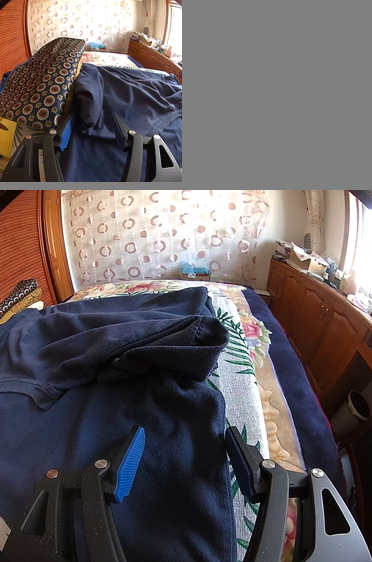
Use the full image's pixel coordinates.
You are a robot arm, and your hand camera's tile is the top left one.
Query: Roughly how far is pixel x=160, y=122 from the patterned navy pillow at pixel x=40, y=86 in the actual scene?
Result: 25 cm.
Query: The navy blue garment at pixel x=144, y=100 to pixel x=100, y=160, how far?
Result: 16 cm.
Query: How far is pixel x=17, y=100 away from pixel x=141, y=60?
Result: 196 cm.
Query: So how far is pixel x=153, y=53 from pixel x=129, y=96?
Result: 161 cm.
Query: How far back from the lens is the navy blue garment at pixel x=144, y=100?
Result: 17 cm.
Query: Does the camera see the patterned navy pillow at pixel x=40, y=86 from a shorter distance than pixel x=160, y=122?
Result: Yep.
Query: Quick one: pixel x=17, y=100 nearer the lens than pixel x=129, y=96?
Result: Yep.
